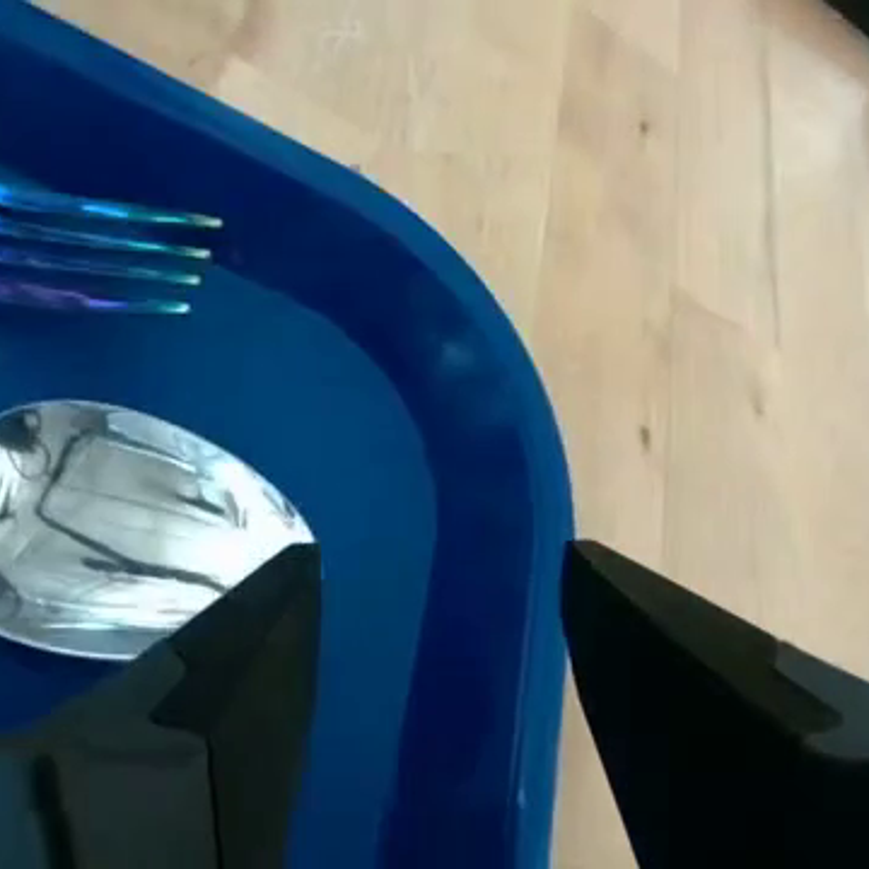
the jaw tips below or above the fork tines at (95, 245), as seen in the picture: Below.
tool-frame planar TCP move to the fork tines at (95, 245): Left: 58 mm, then up: 39 mm.
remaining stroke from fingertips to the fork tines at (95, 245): 46 mm.
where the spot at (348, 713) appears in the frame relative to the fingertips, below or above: Below.
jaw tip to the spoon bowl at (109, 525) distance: 56 mm.
